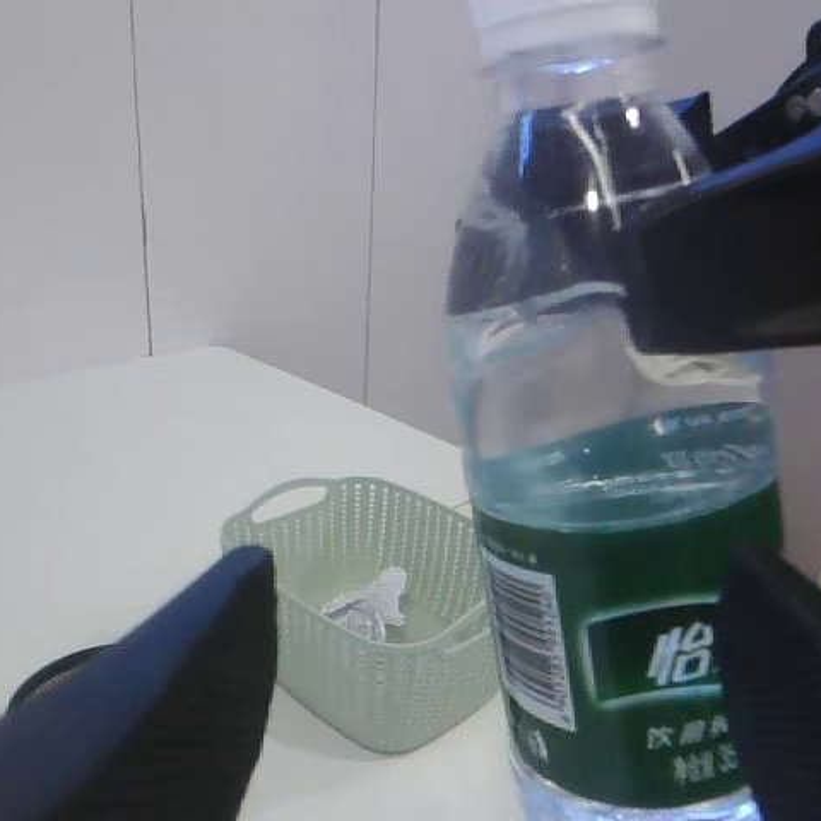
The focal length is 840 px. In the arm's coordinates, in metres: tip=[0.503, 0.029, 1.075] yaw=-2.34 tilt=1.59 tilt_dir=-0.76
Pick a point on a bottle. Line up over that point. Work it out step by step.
Bottle: pixel (621, 466)
Where the gripper would land: below the picture
Error right in the picture ≈ 0.022 m
Error up in the picture ≈ 0.035 m
Picture right, in the arm's axes = (cos(yaw), sin(yaw)) = (cos(-2.34), sin(-2.34)) = (-0.696, -0.718)
Picture up, in the arm's axes = (-sin(yaw), cos(yaw)) = (0.718, -0.696)
Move = error right × picture right + error up × picture up = 0.022 × (-0.696, -0.718) + 0.035 × (0.718, -0.696) = (0.010, -0.040) m
Target = tip + move = (0.503, 0.029) + (0.010, -0.040) = (0.513, -0.011) m
Length of the move = √(0.010² + (-0.040)²) = 0.041 m
Lined up before the move (within 0.02 m)? 0.041 ≥ 0.02, so no
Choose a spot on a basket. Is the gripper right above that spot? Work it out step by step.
Basket: pixel (397, 693)
Where the gripper would land: below the picture
Error right in the picture ≈ -0.027 m
Error up in the picture ≈ 0.298 m
Picture right, in the arm's axes = (cos(yaw), sin(yaw)) = (cos(-2.34), sin(-2.34)) = (-0.696, -0.718)
Picture up, in the arm's axes = (-sin(yaw), cos(yaw)) = (0.718, -0.696)
Move = error right × picture right + error up × picture up = -0.027 × (-0.696, -0.718) + 0.298 × (0.718, -0.696) = (0.233, -0.188) m
Target = tip + move = (0.503, 0.029) + (0.233, -0.188) = (0.736, -0.159) m
Length of the move = √(0.233² + (-0.188)²) = 0.299 m
Lined up (within 0.02 m)? 0.299 ≥ 0.02, so no
